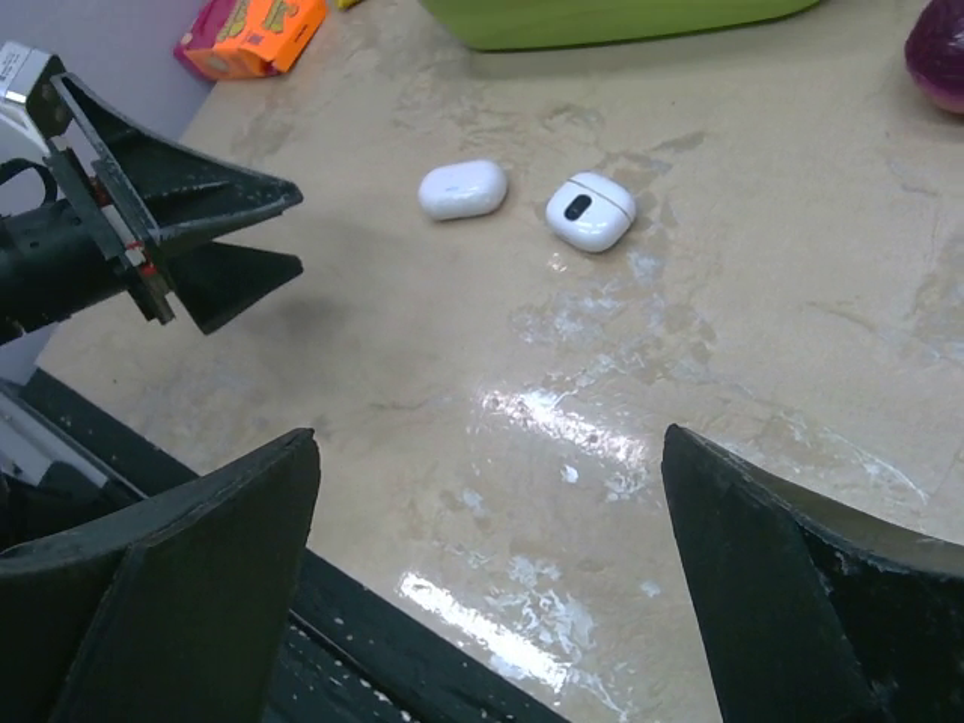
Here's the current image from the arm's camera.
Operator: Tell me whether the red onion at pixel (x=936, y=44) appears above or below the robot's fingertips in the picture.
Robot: above
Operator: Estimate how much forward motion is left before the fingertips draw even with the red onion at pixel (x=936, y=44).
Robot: 22.2 cm
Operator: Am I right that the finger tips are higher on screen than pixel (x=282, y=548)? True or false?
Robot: true
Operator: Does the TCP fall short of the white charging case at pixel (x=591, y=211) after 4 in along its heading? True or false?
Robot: true
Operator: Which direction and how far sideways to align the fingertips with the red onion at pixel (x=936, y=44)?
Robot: 21.5 cm to the right
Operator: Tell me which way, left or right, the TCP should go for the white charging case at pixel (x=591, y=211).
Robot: right
